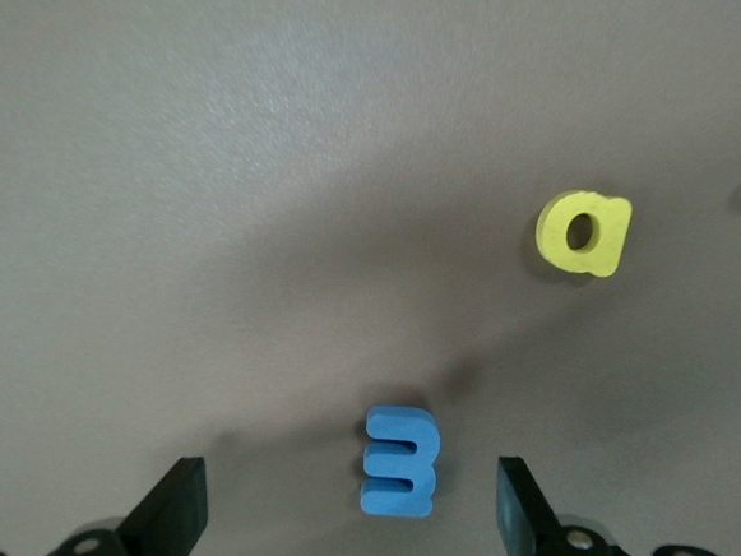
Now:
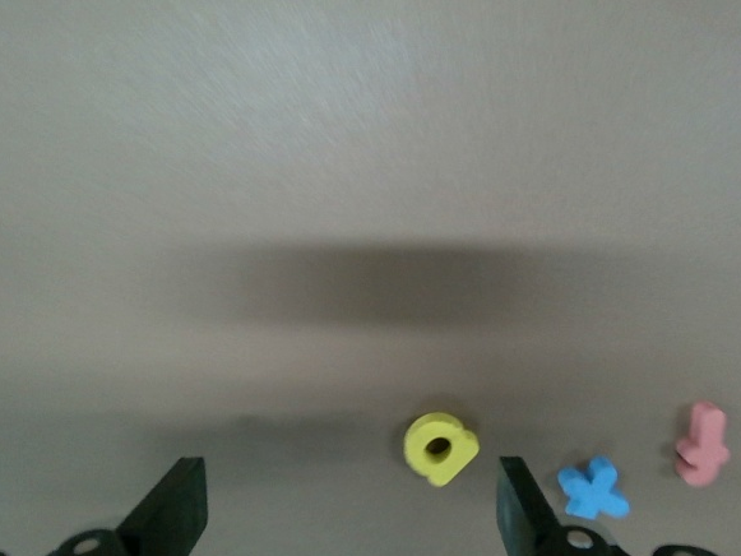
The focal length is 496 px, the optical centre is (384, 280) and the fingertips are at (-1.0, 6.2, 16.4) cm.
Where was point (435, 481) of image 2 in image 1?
[601, 271]
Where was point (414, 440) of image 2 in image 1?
[547, 236]
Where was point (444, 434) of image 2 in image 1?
[580, 208]
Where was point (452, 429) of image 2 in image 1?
[585, 197]
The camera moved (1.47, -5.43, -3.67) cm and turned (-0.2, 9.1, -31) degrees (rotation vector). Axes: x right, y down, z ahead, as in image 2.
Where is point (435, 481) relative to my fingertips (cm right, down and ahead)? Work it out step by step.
In image 1: (601, 271)
Lens distortion: small
Without the rotation = (601, 271) rotated by (0.2, -9.1, 31) degrees = (492, 357)
Disparity in y = 357 - 481 = -124 px
Pixels from centre = 357 - 280 = 77 px
Depth = (focal length × move down - pixels from centre × move ahead) / disparity = (496 × (-5.43) - 77 × (-3.67)) / (-124) = (-2693.28 - (-282.59)) / (-124) = -2410.69 / (-124) = 19.4 cm
Right of the camera = (x - centre x) × depth / focal length = (435 - 384) × 19.4 / 496 = 2.0 cm
Down from the camera = (y - centre y) × depth / focal length = (481 - 280) × 19.4 / 496 = 7.9 cm
Offset = (right, down, depth) - fingertips = (2.0, 7.9, 19.4) - (-1.0, 6.2, 16.4) = (3.0, 1.7, 3.0) cm
Between the fingers? no
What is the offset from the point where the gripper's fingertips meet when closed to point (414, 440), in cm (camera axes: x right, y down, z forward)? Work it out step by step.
In image 1: (547, 236)
Lens distortion: small
Without the rotation = (547, 236) rotated by (0.2, -9.1, 31) degrees = (467, 303)
Disparity in y = 303 - 440 = -137 px
Pixels from centre = 303 - 280 = 23 px
Depth = (focal length × move down - pixels from centre × move ahead) / disparity = (496 × (-5.43) - 23 × (-3.67)) / (-137) = (-2693.28 - (-84.41)) / (-137) = -2608.87 / (-137) = 19.0 cm
Right of the camera = (x - centre x) × depth / focal length = (414 - 384) × 19.0 / 496 = 1.1 cm
Down from the camera = (y - centre y) × depth / focal length = (440 - 280) × 19.0 / 496 = 6.1 cm
Offset = (right, down, depth) - fingertips = (1.1, 6.1, 19.0) - (-1.0, 6.2, 16.4) = (2.1, -0.1, 2.6) cm
Between the fingers? no
